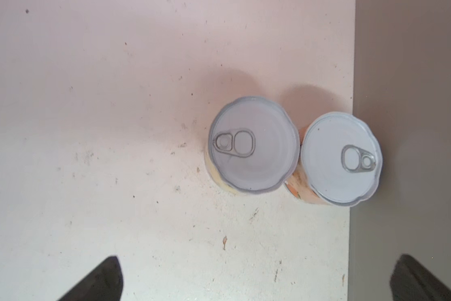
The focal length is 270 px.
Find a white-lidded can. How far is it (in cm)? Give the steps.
Pixel: (251, 152)
Opposite edges: (252, 96), (252, 193)
Size in the image = 193 − 96 = 97 px
True size ≈ 7.3 cm
Distance = focal length × true size ÷ size in the image = 270 × 7.3 ÷ 97 = 20.3 cm
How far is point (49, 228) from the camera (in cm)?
22.6
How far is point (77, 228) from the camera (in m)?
0.23
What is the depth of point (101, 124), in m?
0.25
